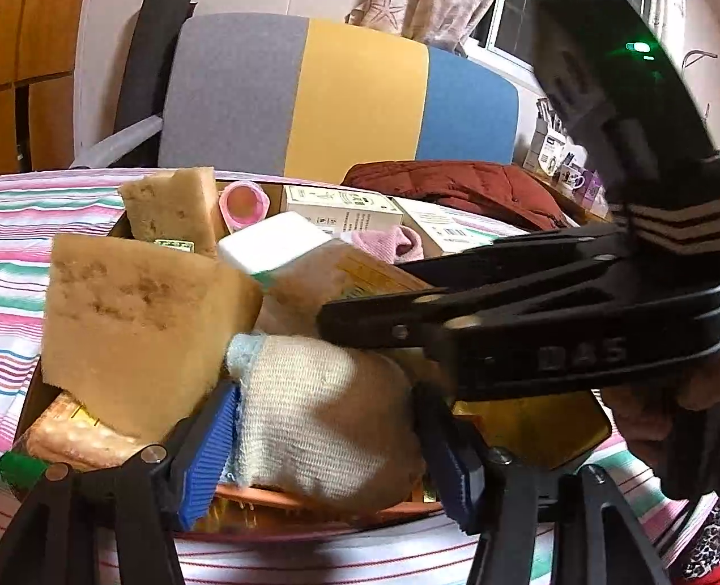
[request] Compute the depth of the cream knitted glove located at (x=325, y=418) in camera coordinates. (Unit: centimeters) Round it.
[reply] 10 cm
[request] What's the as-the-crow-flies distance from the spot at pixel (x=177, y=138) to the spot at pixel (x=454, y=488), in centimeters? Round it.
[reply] 105 cm
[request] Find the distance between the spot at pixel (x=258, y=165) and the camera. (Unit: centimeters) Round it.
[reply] 91 cm
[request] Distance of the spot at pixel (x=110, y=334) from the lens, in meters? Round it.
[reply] 0.09 m
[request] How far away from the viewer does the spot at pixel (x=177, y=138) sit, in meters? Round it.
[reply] 0.82 m
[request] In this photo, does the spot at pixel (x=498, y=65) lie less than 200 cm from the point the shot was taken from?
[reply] yes
